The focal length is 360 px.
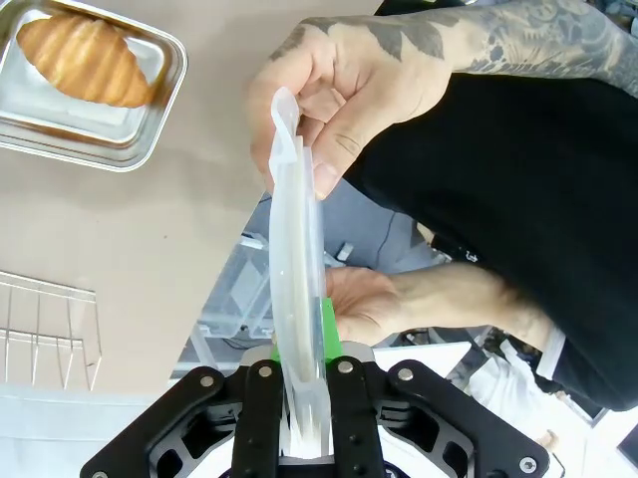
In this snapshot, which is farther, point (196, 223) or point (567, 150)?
point (196, 223)

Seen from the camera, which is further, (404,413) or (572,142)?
(572,142)

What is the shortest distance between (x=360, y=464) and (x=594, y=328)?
36.2 cm

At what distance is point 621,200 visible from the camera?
0.260 metres

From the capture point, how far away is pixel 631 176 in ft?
0.822

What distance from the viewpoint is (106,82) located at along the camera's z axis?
0.225 meters

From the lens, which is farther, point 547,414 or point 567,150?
point 547,414

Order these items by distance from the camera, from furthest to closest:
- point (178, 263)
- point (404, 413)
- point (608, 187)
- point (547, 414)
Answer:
point (547, 414), point (178, 263), point (608, 187), point (404, 413)

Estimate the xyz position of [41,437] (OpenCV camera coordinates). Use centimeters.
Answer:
(-116.2, 79.2, 100.7)

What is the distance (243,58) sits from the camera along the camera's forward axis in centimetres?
33.0

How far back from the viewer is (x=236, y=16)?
30.1 centimetres

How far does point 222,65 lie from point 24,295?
352 millimetres

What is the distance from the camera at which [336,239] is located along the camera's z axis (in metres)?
1.859

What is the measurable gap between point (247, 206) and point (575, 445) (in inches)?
102.93

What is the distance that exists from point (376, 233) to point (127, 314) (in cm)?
167.5

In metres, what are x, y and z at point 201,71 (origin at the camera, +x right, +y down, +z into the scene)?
(-0.120, -0.172, 0.316)

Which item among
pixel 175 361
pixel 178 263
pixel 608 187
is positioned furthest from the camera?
pixel 175 361

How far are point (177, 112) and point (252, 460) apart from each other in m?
0.340

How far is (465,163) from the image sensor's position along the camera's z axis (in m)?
0.387

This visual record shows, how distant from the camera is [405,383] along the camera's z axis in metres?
0.098

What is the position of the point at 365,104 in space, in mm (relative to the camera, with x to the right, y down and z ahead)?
(21, -71, 171)

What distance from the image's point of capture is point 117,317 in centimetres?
41.1
